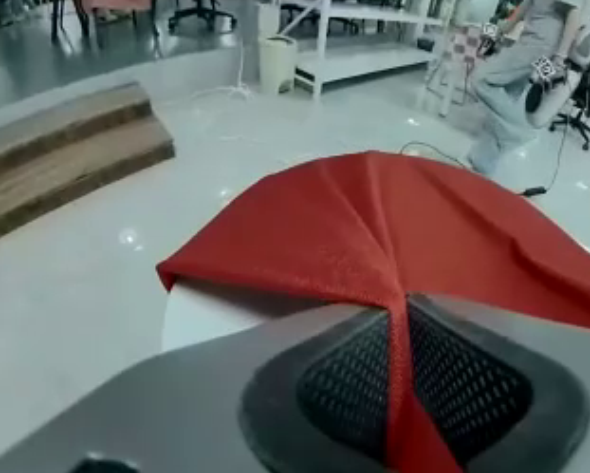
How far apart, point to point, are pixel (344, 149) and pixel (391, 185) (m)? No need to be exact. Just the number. 1.23
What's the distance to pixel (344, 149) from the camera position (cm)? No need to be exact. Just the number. 151
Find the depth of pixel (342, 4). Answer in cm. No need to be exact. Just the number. 178
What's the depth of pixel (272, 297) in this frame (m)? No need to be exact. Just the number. 0.26
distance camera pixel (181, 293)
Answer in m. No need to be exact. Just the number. 0.27
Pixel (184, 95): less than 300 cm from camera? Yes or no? Yes.
